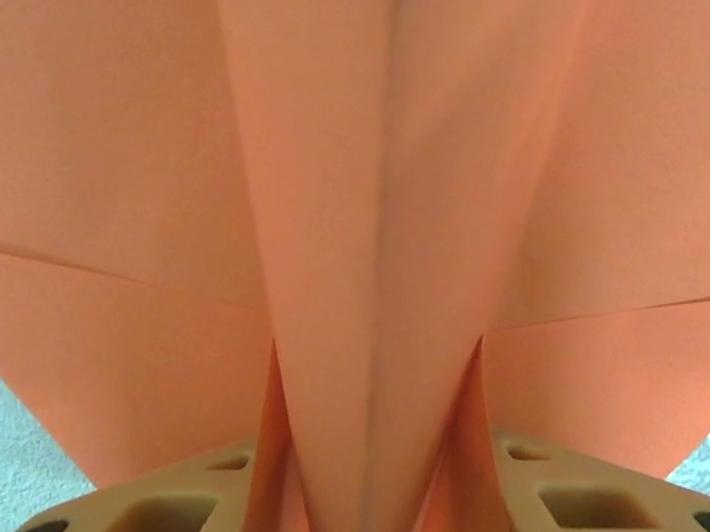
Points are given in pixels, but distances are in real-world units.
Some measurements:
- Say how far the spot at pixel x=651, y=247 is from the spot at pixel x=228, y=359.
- Looks like 64 millimeters.
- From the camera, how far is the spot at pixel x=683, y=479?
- Approximately 94 millimeters.
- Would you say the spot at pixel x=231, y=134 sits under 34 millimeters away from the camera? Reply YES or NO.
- NO
